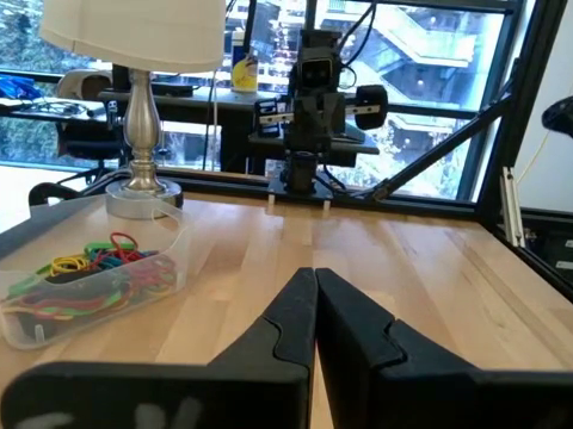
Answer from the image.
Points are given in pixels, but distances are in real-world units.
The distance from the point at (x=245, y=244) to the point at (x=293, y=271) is 0.096 m.
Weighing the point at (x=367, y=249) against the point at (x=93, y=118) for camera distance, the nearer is the point at (x=367, y=249).
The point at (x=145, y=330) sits 0.359 m from the camera.
